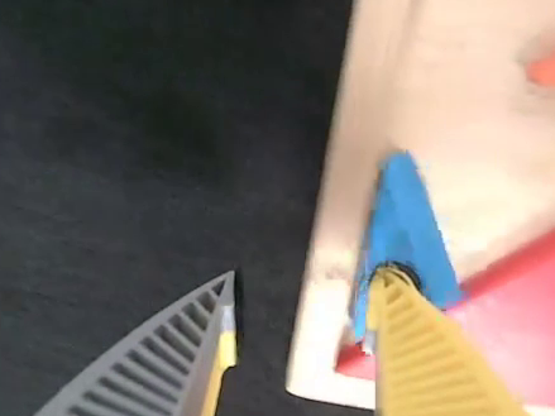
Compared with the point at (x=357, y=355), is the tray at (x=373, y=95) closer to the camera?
yes
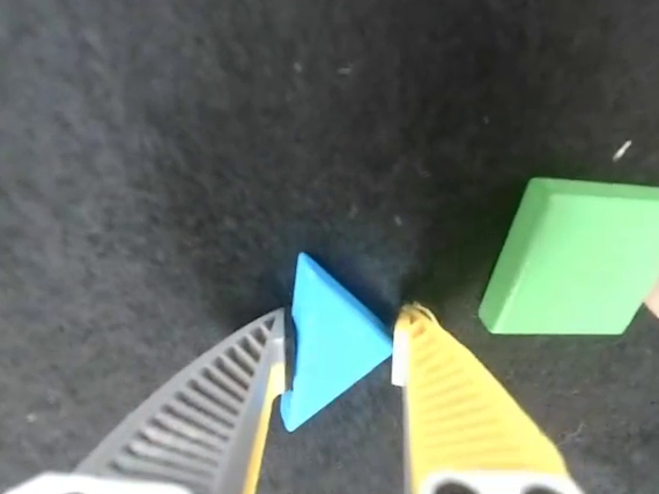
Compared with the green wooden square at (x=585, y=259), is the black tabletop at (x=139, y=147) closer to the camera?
yes
